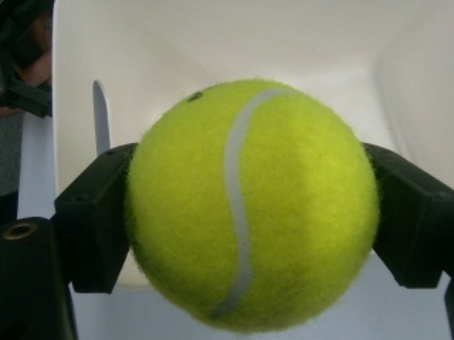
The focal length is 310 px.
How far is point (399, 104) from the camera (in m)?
0.276
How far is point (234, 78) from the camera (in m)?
0.296
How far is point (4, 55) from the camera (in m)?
0.219
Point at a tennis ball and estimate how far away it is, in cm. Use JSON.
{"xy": [253, 201], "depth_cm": 6.5}
